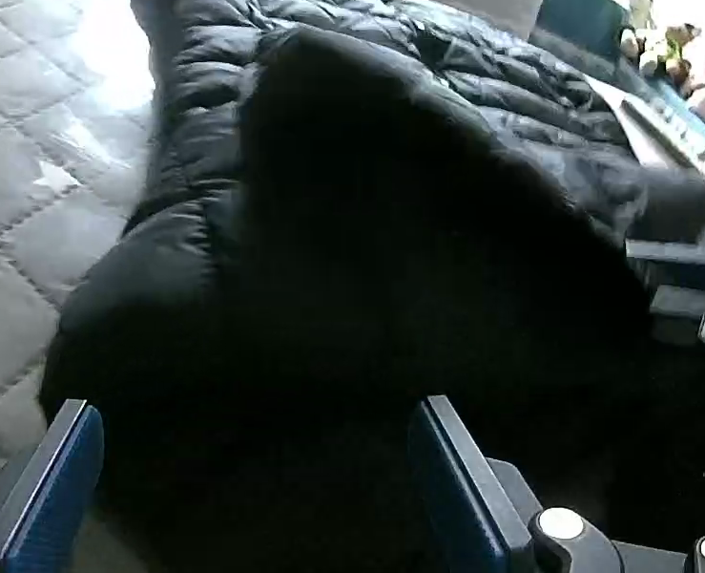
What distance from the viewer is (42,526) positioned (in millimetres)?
77

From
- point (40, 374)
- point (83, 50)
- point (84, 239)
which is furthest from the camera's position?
point (83, 50)

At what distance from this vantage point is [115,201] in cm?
27.7

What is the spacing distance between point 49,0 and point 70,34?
0.057m

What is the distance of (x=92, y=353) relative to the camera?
153 mm

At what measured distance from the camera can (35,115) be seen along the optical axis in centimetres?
28.9

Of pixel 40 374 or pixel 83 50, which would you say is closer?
pixel 40 374

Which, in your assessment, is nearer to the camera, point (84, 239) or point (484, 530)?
point (484, 530)

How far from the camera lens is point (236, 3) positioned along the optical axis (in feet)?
1.144

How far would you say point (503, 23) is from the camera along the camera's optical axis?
5.809ft

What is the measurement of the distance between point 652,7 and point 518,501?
2.808 m

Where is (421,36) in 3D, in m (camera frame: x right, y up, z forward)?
(0.065, 0.213, 0.476)

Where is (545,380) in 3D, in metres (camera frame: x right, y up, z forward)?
(0.064, -0.031, 0.184)

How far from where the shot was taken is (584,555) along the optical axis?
0.072 meters

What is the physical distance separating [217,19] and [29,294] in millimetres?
206

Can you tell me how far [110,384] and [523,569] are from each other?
123 millimetres

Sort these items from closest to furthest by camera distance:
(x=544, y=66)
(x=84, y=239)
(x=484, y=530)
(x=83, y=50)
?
(x=484, y=530)
(x=84, y=239)
(x=83, y=50)
(x=544, y=66)

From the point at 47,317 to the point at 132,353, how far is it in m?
0.093

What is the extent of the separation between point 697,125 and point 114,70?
211.0cm

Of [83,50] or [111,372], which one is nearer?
[111,372]

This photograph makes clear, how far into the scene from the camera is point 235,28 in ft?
1.069

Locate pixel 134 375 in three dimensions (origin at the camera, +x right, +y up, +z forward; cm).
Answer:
(-5.9, -2.5, 15.4)

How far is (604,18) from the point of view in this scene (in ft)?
6.609
